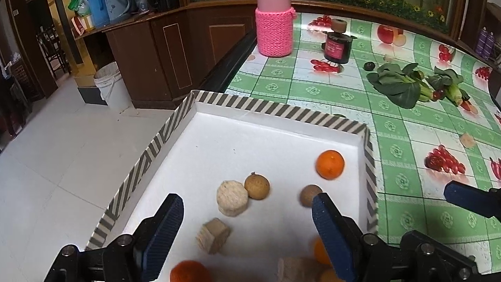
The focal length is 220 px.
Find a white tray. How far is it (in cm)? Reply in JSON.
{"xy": [275, 110], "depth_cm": 25.0}
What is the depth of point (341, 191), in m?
0.203
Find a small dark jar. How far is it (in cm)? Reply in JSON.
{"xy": [338, 45], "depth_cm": 37.7}
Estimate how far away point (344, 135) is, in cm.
23.9
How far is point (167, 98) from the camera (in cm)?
148.4
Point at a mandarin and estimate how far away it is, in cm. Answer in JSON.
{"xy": [190, 279], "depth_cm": 12.8}
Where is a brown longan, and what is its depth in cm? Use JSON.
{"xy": [257, 185], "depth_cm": 19.2}
